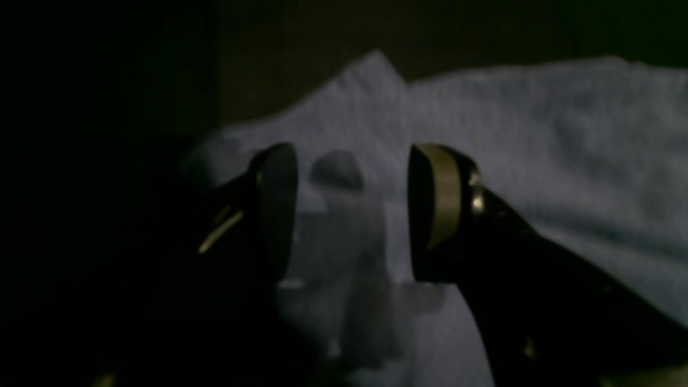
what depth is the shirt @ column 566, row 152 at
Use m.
0.186
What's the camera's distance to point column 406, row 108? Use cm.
18.8
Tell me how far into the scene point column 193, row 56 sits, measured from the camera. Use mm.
193
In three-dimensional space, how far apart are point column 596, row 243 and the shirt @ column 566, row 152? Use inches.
2.2
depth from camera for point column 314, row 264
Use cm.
16.2
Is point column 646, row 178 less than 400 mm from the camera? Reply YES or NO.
YES
